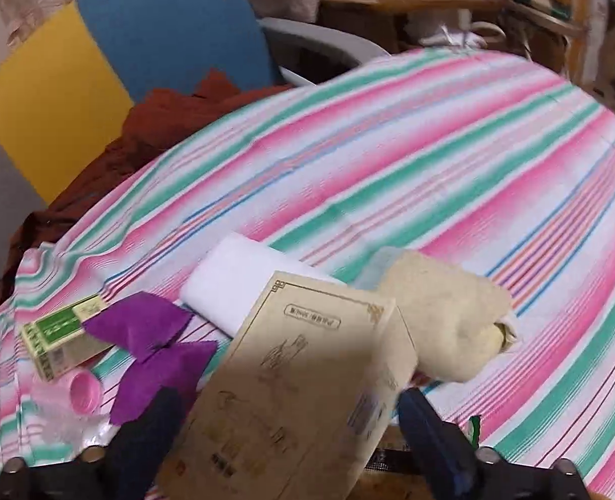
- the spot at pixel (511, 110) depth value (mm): 251
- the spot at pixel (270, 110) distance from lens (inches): 11.7
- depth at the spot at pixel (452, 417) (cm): 12.5
